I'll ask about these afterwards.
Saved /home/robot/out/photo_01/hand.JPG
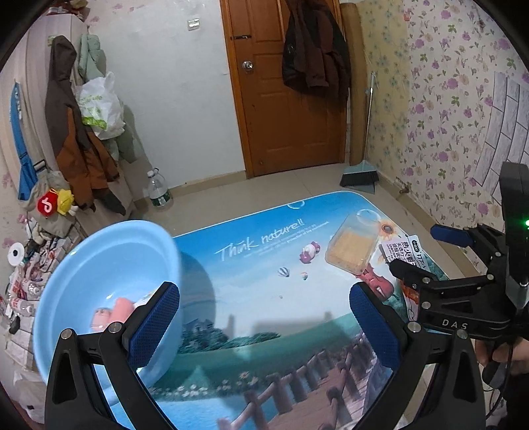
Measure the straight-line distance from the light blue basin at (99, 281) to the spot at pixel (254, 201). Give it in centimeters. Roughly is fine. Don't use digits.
One hundred twenty-two centimetres
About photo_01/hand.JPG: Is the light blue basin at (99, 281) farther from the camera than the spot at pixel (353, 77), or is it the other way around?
The spot at pixel (353, 77)
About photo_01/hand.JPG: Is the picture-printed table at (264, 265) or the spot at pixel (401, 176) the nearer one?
The picture-printed table at (264, 265)
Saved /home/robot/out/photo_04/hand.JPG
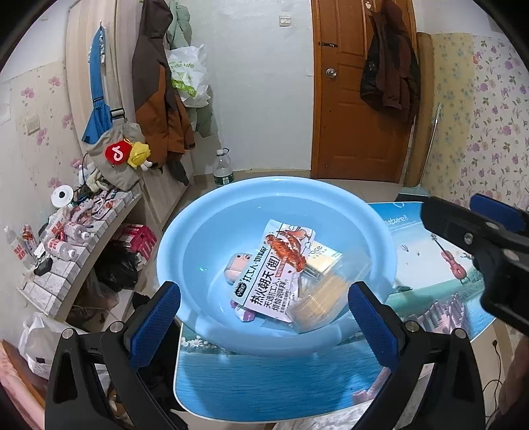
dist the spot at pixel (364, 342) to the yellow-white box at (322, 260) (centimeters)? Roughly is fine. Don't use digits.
Twelve centimetres
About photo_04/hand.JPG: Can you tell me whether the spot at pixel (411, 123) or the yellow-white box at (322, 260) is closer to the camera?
The yellow-white box at (322, 260)
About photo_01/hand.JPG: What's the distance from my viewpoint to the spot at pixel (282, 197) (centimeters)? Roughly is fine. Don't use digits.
One hundred forty-one centimetres
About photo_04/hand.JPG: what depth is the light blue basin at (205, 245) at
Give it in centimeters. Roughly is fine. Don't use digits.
Twenty-seven centimetres
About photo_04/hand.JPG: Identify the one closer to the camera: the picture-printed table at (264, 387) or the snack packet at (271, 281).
The picture-printed table
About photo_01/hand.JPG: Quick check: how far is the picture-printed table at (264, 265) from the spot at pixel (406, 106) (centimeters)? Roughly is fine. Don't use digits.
One hundred thirty-four centimetres
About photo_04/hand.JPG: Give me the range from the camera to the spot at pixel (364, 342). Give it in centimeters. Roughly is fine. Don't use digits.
Nineteen centimetres
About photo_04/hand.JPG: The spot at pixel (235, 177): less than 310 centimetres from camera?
Yes
